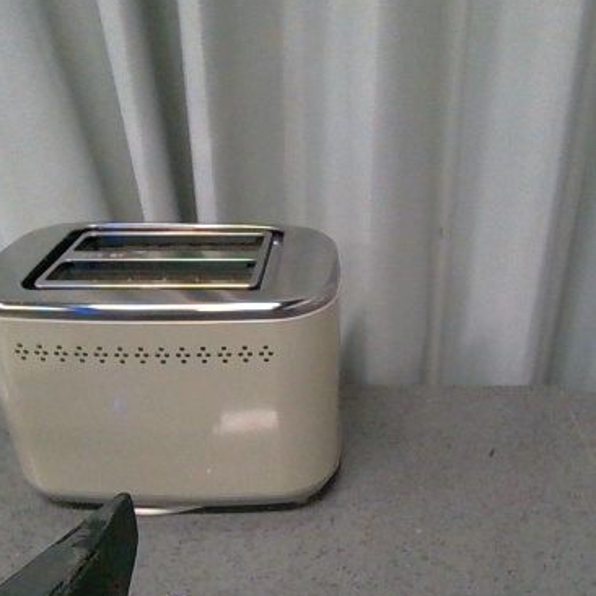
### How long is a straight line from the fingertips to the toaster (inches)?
13.6 inches

